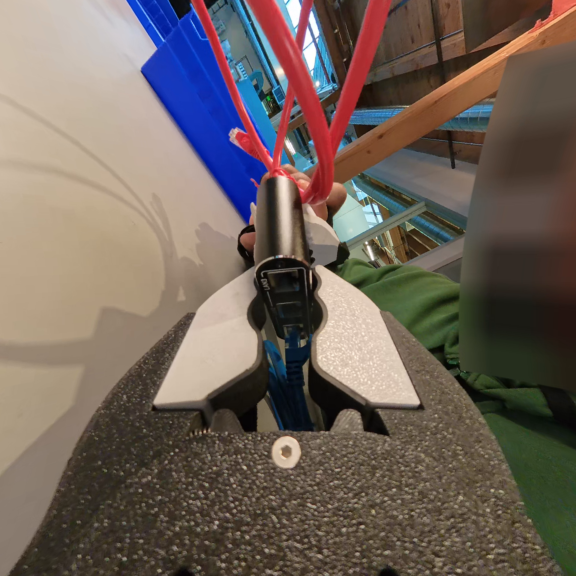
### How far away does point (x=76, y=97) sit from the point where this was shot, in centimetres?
17.9cm

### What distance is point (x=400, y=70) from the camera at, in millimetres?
3595mm

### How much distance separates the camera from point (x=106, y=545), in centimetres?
3.8cm

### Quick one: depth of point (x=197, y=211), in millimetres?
278mm

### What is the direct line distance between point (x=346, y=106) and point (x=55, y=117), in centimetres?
18.3cm

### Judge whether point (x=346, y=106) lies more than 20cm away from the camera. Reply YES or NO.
NO

